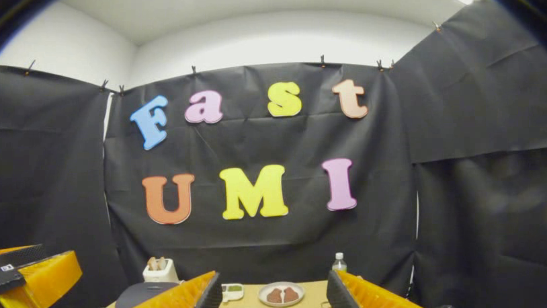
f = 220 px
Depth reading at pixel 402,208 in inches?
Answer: 41.8
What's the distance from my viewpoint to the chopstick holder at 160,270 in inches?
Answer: 29.3
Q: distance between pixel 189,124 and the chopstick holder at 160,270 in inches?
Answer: 35.3
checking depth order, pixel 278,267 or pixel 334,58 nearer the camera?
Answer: pixel 278,267
